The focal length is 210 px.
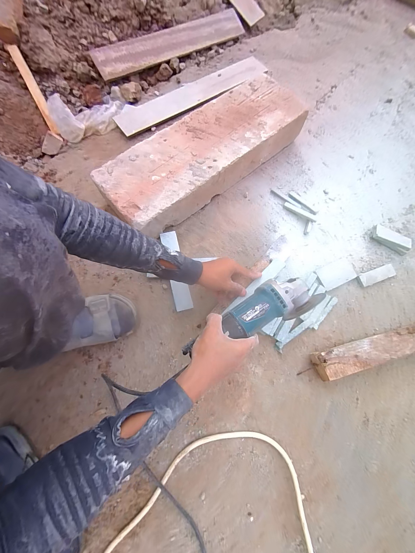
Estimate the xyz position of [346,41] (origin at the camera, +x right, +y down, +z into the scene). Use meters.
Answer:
(0.582, -0.983, 0.884)

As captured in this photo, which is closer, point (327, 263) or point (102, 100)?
point (327, 263)

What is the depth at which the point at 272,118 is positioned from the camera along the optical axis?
0.58 metres

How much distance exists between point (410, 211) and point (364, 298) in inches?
13.32

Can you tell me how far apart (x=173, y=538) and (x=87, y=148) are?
0.97 metres

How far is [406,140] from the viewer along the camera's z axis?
2.373 feet

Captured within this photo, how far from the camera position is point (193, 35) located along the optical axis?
0.80m

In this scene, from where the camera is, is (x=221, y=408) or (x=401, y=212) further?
(x=401, y=212)

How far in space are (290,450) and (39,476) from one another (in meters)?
0.42

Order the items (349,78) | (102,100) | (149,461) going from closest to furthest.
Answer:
(149,461) < (102,100) < (349,78)

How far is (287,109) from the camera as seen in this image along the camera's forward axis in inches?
23.17

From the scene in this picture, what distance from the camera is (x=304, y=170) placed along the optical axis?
0.66 metres

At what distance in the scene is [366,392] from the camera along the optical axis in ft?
1.54

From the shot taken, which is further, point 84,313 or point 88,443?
point 84,313

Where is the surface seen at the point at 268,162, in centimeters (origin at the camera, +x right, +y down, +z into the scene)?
(19.0, -35.5, 66.1)

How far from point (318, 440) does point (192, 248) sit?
20.05 inches

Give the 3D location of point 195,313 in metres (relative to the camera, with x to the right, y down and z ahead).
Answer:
(-0.030, 0.089, 0.509)

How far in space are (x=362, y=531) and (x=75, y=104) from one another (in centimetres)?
130.3

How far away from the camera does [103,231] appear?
31.6 centimetres

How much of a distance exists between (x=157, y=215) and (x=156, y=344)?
11.57 inches

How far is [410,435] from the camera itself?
0.45m

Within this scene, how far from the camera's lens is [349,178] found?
65.9cm

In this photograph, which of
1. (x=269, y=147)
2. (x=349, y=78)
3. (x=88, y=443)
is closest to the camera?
(x=88, y=443)
